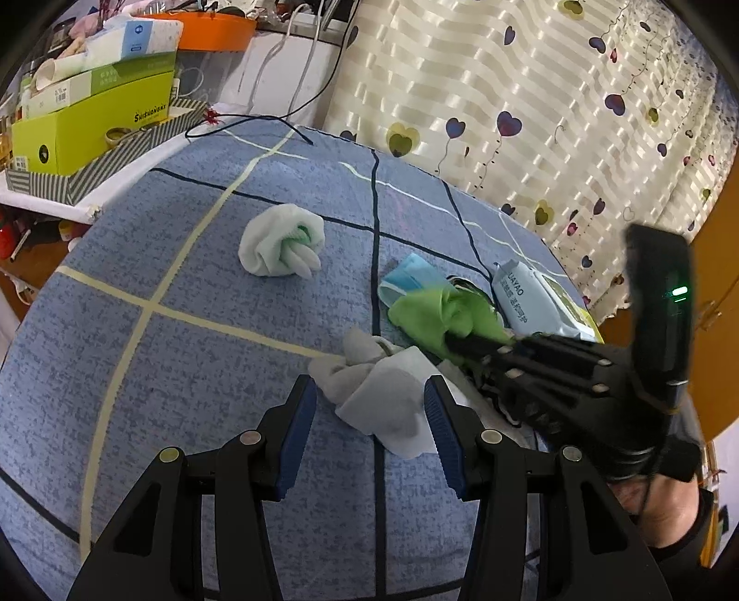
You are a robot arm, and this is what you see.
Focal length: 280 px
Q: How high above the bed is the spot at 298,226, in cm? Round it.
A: 4 cm.
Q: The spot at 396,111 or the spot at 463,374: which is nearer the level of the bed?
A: The spot at 463,374.
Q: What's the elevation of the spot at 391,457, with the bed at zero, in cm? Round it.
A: 0 cm.
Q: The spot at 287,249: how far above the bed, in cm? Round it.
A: 3 cm.
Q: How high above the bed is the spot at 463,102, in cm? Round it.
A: 18 cm.
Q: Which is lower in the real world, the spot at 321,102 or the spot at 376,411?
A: The spot at 376,411.
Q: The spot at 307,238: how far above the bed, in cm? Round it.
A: 4 cm.
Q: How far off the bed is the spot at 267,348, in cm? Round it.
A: 0 cm.
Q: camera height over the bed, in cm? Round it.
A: 16 cm.
